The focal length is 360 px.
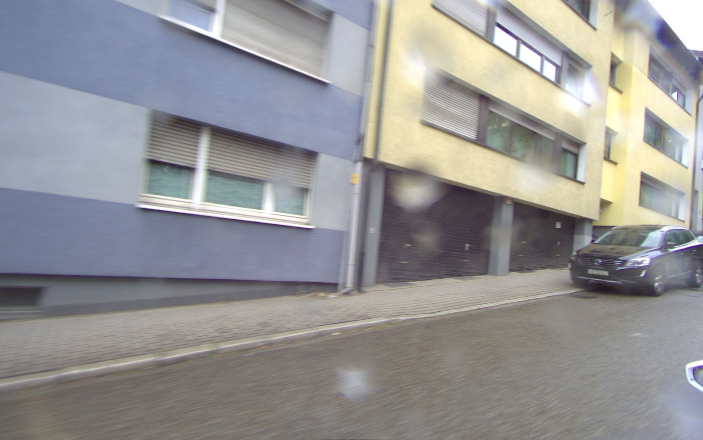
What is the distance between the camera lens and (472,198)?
10395 mm

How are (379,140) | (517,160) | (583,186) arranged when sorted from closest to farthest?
(379,140) < (517,160) < (583,186)

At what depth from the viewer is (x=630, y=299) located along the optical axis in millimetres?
7738

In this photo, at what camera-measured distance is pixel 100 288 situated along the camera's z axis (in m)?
5.24

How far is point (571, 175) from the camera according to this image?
13.2 m

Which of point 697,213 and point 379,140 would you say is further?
point 697,213

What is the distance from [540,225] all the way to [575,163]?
9.03 feet

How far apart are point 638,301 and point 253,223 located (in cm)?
794

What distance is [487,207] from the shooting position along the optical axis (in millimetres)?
10872

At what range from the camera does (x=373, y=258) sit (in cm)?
811

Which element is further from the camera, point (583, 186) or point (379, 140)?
point (583, 186)

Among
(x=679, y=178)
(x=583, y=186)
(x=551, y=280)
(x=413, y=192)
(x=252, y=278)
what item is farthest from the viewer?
(x=679, y=178)

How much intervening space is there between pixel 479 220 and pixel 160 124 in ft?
28.0

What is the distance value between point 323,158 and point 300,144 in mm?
540

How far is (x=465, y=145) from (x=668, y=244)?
5.46 metres

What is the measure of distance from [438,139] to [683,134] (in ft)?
61.9

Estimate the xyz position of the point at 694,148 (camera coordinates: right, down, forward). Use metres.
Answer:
(19.58, -4.07, 20.72)

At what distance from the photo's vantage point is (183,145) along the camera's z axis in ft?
19.4

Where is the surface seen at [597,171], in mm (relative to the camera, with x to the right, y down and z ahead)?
(9307, -1904, 13824)

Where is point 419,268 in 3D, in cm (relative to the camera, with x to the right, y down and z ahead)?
(168, 113, 936)

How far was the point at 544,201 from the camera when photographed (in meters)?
11.7

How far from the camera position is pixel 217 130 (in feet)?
20.5

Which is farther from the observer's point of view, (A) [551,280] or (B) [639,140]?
(B) [639,140]
